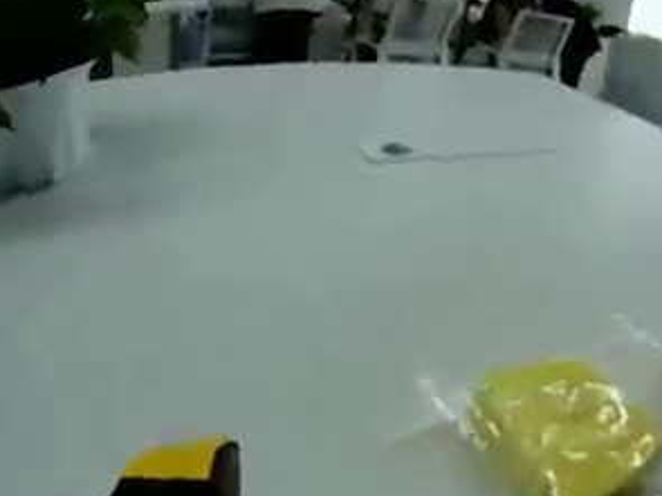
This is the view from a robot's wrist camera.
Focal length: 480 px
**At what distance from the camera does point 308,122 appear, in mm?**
roughly 684 mm

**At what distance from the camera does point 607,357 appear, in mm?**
roughly 284 mm

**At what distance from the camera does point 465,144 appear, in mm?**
roughly 636 mm

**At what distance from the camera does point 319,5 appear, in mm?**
roughly 2493 mm

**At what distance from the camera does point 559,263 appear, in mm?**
roughly 387 mm

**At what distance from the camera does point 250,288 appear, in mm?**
roughly 359 mm

